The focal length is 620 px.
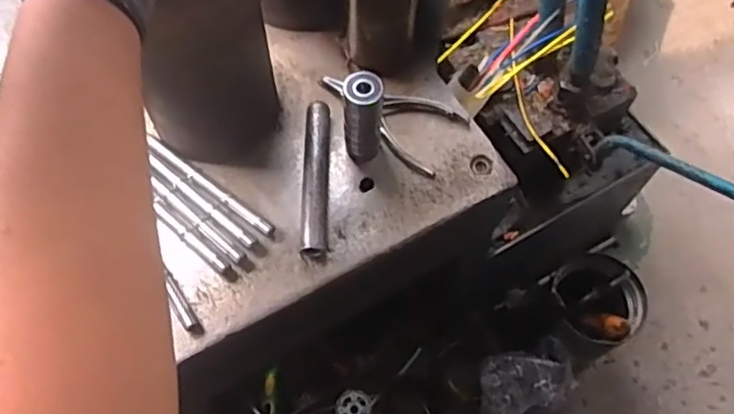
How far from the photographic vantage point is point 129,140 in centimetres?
28.6

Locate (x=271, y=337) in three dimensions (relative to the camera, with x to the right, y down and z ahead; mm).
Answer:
(-137, 187, 892)

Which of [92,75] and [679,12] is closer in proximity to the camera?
[92,75]

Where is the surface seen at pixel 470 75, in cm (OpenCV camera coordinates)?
(11.2, -14.3, 67.5)

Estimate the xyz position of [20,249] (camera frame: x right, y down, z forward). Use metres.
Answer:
(-0.123, 0.015, 0.221)

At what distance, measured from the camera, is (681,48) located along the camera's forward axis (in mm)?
1176

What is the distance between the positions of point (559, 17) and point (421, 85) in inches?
6.80

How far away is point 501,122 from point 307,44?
0.23 metres

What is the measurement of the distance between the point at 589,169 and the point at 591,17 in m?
0.18

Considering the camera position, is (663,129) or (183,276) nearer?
(183,276)

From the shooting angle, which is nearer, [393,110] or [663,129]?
[393,110]

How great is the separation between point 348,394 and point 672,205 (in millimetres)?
590

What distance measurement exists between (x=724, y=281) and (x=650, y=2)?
0.56 meters

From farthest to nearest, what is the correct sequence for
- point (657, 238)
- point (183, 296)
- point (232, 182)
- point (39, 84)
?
point (657, 238)
point (232, 182)
point (183, 296)
point (39, 84)

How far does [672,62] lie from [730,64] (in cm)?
11.1

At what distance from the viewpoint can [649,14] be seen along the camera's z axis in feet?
3.90

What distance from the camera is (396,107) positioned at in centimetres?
56.8

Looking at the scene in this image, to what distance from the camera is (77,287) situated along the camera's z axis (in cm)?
22.0

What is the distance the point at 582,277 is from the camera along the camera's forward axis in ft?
2.73

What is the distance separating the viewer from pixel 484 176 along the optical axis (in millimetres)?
546

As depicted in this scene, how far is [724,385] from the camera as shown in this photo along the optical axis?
89.8 centimetres

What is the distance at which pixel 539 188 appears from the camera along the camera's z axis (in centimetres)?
73.3

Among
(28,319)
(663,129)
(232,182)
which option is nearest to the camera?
(28,319)
